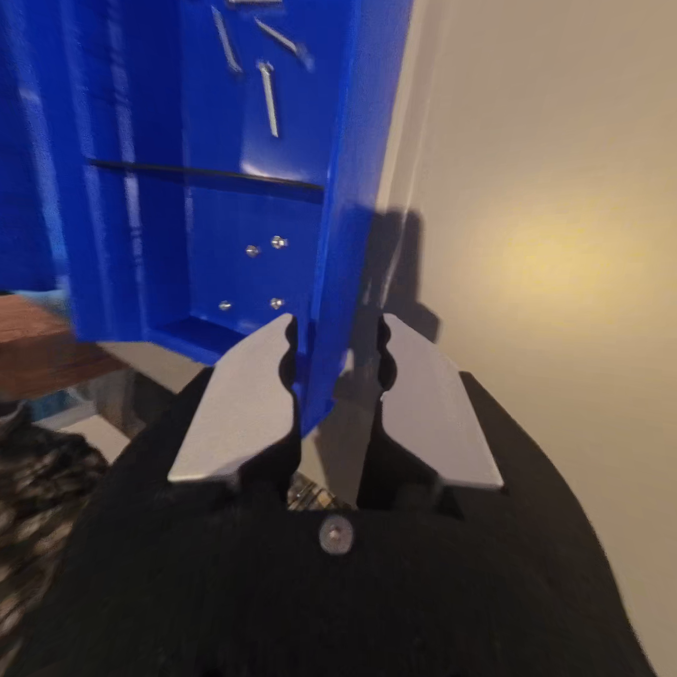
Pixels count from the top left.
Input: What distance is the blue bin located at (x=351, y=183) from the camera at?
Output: 13.8 centimeters
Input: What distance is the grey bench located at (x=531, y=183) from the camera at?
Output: 17.1 centimeters
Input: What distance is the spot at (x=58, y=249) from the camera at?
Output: 20.7 centimeters
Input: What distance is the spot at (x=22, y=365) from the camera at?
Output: 56.6 centimeters
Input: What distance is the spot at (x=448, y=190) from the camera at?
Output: 18.9 centimeters
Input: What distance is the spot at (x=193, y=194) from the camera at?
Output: 26.8 centimeters
